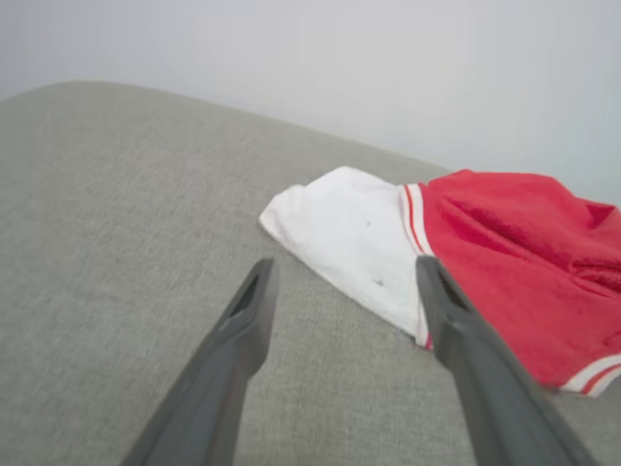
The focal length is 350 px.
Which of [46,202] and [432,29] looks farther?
[432,29]

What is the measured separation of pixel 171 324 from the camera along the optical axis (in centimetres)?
19.1

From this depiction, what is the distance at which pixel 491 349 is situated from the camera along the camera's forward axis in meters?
0.068

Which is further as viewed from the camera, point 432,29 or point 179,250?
point 432,29

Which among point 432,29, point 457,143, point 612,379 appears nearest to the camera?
point 612,379

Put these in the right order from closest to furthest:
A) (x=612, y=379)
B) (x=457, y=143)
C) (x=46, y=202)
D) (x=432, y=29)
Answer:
(x=612, y=379), (x=46, y=202), (x=432, y=29), (x=457, y=143)

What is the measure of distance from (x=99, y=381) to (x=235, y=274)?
8.3cm

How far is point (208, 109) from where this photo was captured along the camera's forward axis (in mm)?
405

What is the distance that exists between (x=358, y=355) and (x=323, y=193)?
126 millimetres

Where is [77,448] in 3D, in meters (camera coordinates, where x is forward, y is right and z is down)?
(0.149, -0.094, 0.086)

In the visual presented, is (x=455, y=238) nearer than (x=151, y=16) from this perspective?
Yes

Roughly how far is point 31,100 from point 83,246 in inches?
9.48

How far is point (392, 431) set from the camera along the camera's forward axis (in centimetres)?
16.9

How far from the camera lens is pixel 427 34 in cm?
47.6

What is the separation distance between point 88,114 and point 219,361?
1.197 feet

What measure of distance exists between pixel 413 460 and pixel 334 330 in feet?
0.242

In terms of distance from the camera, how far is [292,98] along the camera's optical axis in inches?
21.96

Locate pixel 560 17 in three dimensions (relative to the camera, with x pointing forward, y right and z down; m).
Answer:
(0.441, 0.358, -0.311)

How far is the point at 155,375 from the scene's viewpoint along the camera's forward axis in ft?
0.565

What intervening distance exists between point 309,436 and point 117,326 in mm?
109

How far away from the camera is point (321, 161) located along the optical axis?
0.351 meters

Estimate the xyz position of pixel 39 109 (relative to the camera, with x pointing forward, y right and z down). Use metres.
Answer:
(0.343, -0.256, -0.117)

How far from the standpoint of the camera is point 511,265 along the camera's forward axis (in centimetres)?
24.5
